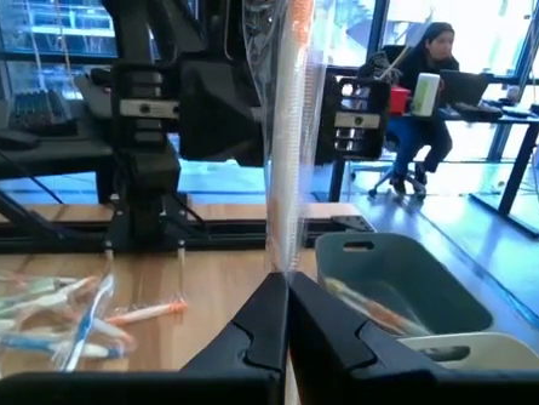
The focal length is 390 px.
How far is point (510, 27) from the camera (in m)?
3.384
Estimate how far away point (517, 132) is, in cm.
370.6
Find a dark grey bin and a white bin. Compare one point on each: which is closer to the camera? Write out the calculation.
Dark grey bin: pixel (382, 262), depth ≈ 55.0 cm
White bin: pixel (500, 352), depth ≈ 36.0 cm
Compare the depths: 36.0 < 55.0
Closer: white bin
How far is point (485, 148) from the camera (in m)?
3.789
